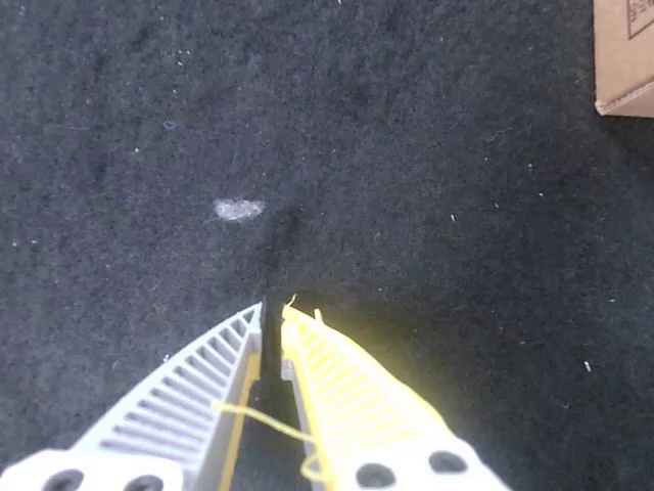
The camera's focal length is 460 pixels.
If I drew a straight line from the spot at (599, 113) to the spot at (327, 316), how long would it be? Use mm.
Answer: approximately 106 mm
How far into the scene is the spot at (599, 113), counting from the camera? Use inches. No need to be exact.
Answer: approximately 6 in
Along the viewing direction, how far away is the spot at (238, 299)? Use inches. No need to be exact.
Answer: approximately 5 in
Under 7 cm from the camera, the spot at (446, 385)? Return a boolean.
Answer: false
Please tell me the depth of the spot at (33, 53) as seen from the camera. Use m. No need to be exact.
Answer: approximately 0.14 m
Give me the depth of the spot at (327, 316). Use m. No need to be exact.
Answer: approximately 0.14 m
